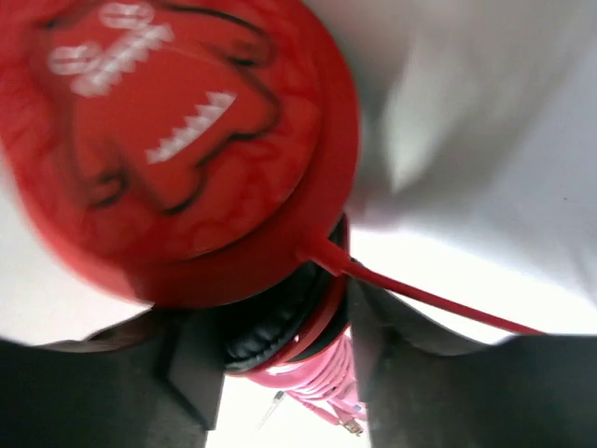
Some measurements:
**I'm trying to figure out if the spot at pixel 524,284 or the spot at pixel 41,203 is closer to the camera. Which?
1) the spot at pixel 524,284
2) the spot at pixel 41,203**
2)

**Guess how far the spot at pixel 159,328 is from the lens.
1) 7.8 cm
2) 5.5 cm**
1)

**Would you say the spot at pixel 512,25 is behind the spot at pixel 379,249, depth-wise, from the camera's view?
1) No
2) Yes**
1)

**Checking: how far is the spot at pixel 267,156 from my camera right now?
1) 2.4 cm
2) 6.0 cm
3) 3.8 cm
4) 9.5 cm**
4)

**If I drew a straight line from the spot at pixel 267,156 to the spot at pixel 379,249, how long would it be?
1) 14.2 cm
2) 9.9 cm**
2)

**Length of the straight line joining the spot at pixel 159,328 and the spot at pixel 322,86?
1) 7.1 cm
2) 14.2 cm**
1)

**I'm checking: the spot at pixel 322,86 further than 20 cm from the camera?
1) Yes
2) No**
2)

